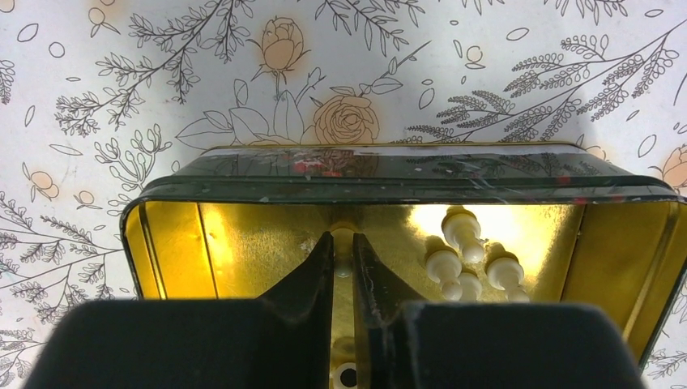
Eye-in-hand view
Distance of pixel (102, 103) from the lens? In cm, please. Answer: Approximately 14.5 cm
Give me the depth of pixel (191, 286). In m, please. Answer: Approximately 0.150 m
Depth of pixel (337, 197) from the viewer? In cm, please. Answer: Approximately 10.0 cm
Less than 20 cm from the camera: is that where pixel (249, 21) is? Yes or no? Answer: Yes
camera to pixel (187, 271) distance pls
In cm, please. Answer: Approximately 14.6 cm
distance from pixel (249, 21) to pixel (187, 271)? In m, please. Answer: Approximately 0.103 m
